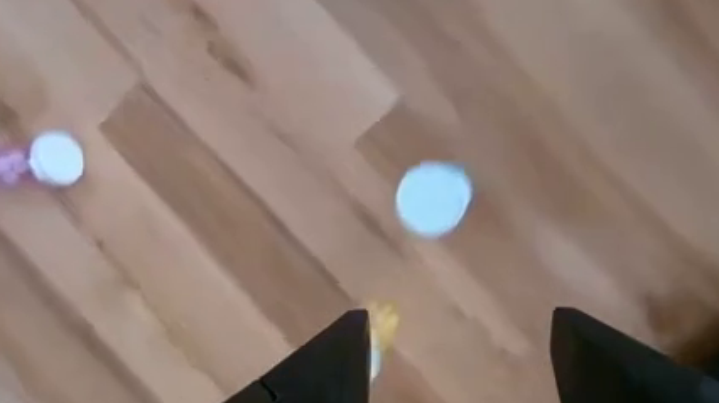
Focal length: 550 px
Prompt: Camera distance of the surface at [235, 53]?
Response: 0.284 meters

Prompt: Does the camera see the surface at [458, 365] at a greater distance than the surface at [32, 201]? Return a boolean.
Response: False

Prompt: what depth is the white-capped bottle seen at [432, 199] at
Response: 0.267 meters

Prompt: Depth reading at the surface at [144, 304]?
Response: 0.317 meters

